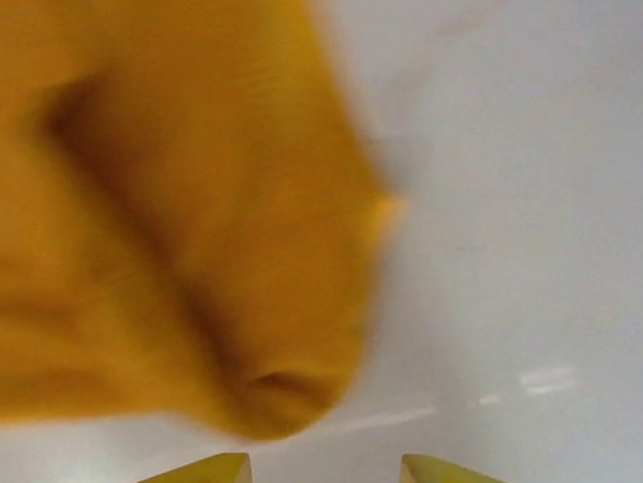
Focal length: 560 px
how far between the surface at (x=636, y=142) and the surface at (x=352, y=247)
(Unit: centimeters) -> Around 8.4 cm
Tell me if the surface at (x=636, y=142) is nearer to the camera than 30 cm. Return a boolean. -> True
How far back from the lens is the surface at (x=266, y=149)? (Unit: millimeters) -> Around 166 mm
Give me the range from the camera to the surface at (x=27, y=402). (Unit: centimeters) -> Around 18.7 cm
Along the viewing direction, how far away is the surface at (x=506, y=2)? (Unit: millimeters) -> Around 153 mm
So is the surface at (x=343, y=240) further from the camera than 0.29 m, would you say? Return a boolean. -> False
